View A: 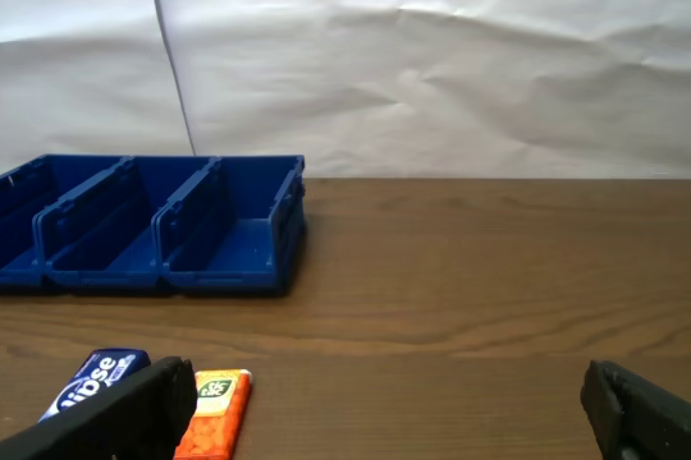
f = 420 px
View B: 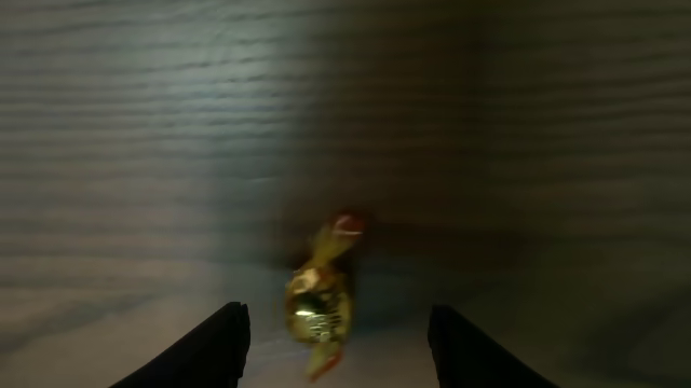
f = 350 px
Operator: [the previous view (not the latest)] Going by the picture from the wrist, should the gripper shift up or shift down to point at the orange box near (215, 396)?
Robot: down
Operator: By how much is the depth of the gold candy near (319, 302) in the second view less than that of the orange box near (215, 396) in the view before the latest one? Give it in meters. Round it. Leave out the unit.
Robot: 0.16
